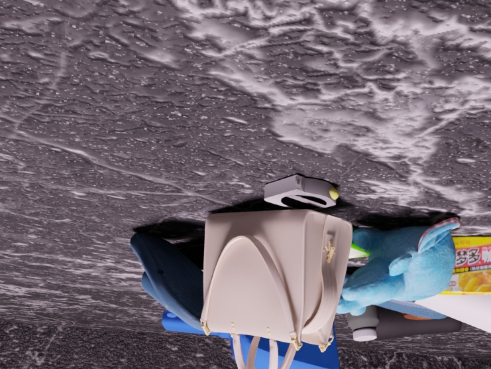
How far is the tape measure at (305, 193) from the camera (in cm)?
63.3
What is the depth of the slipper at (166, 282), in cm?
81.5
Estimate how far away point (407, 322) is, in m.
1.250
